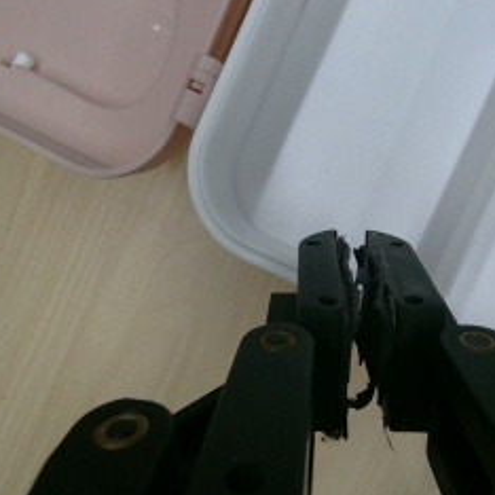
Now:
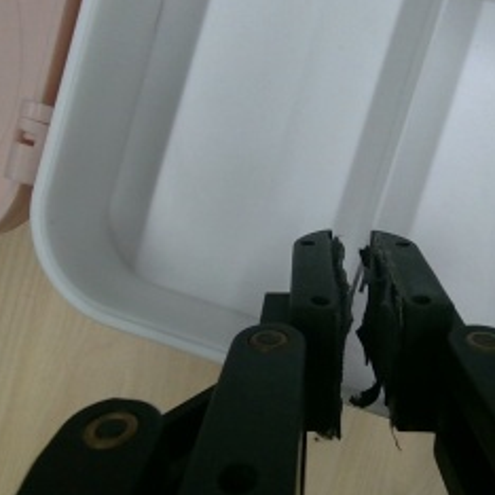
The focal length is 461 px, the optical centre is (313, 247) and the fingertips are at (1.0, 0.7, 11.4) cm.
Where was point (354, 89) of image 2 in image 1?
[473, 85]
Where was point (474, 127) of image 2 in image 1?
out of view
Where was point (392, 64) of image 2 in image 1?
out of view
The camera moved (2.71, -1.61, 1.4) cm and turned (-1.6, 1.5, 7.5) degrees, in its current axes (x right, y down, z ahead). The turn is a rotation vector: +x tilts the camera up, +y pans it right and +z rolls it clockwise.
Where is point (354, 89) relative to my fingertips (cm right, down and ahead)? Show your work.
Same point in image 1: (473, 85)
Lens distortion: small
Corrected for the turn = (473, 85) rotated by (1.6, -1.5, -7.5) degrees = (438, 53)
Disparity in x = 438 - 354 = 84 px
Pixels from centre = 438 - 313 = 125 px
Depth = (focal length * move right - pixels from centre * move ahead) / disparity = (461 * 2.71 - 125 * 1.4) / 84 = (1249.31 - 175) / 84 = 1074.31 / 84 = 12.8 cm
Right of the camera = (x - centre x) * depth / focal length = (354 - 313) * 12.8 / 461 = 1.1 cm
Down from the camera = (y - centre y) * depth / focal length = (89 - 247) * 12.8 / 461 = -4.4 cm
From the fingertips = (right, down, depth) - fingertips = (1.1, -4.4, 12.8) - (1.0, 0.7, 11.4) = (0.1, -5.1, 1.4) cm
Would closing now pinch that exact spot? no
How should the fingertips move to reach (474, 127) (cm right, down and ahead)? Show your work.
Same point in image 1: out of view, so can't triangulate
Depth by eye: about 12.5 cm
Right of the camera = (x - centre x) * depth / focal length = (474 - 313) * 12.5 / 461 = 4.4 cm
Down from the camera = (y - centre y) * depth / focal length = (127 - 247) * 12.5 / 461 = -3.3 cm
From the fingertips = (right, down, depth) - fingertips = (4.4, -3.3, 12.5) - (1.0, 0.7, 11.4) = (3.4, -4.0, 1.1) cm
Would closing now pinch that exact spot? no
